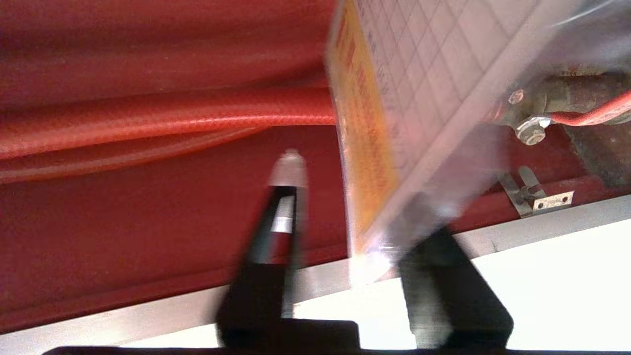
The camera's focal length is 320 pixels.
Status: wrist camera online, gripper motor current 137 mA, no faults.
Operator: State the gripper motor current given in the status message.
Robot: 137 mA
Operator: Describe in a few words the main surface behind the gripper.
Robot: A dark red panel with a pale metallic edge.
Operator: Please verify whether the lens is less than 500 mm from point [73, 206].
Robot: yes
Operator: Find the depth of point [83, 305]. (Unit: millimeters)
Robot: about 206 mm
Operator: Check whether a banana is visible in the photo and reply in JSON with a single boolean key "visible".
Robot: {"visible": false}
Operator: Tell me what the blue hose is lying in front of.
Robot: The hose is red, against a red surface.
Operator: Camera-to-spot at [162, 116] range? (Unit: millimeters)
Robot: about 183 mm
